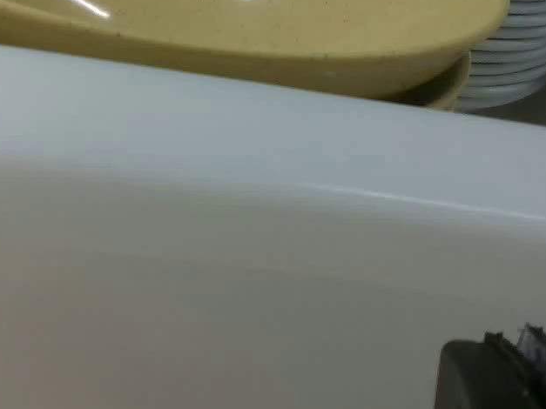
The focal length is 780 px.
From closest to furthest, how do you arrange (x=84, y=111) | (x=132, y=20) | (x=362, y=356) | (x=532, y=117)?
(x=84, y=111)
(x=362, y=356)
(x=132, y=20)
(x=532, y=117)

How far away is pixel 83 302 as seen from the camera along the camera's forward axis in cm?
15.0

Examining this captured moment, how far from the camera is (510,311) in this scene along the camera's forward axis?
0.480 feet

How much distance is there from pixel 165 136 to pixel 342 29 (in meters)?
0.183

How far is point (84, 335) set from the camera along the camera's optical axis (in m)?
0.161

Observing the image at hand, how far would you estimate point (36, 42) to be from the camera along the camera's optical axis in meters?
0.168

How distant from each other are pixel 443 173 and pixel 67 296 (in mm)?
73

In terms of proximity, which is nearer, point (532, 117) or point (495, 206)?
point (495, 206)

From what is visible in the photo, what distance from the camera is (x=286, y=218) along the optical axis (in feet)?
0.420

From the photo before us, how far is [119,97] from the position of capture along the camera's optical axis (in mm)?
128

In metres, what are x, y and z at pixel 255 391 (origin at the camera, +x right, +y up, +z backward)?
(-0.004, -0.043, -0.179)

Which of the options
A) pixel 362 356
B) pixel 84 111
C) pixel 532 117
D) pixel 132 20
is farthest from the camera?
pixel 532 117

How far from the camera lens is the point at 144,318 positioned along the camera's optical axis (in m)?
0.154

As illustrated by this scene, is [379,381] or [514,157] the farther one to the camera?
[379,381]

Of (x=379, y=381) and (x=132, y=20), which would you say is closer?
(x=379, y=381)

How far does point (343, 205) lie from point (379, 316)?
3.3 centimetres

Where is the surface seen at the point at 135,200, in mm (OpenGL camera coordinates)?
(-22, 1, -124)

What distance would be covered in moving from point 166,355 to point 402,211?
66 millimetres

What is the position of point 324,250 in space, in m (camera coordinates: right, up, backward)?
(0.009, -0.008, -0.134)

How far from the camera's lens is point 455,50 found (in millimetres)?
202

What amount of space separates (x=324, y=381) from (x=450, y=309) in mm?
39

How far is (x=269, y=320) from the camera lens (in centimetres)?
15.3

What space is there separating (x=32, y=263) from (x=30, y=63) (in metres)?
0.036
